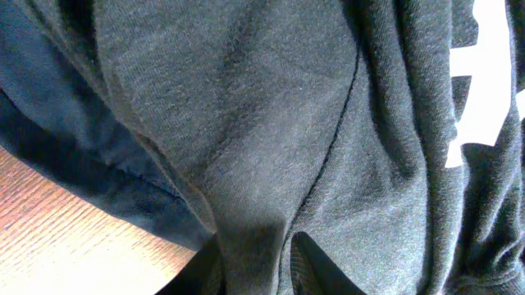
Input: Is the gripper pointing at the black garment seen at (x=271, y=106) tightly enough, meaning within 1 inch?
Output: No.
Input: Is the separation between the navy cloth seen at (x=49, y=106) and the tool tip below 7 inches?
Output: Yes.
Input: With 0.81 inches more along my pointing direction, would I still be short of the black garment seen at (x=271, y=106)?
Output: Yes.
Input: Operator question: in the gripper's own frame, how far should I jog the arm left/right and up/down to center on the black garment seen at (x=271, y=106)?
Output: Right by 0.2 inches, up by 1.5 inches.
